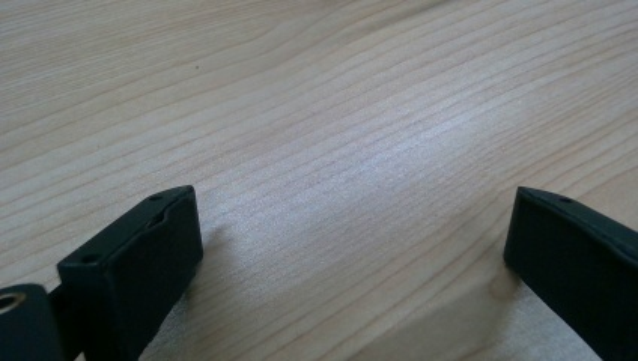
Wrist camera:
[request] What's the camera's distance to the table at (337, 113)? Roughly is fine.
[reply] It's 0.12 metres away.
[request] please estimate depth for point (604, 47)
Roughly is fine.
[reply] It's 0.14 metres away.
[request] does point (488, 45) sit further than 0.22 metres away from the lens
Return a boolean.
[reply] false
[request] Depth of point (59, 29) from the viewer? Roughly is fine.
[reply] Roughly 0.14 metres.
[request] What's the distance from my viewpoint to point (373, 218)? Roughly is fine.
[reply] It's roughly 0.10 metres from the lens.
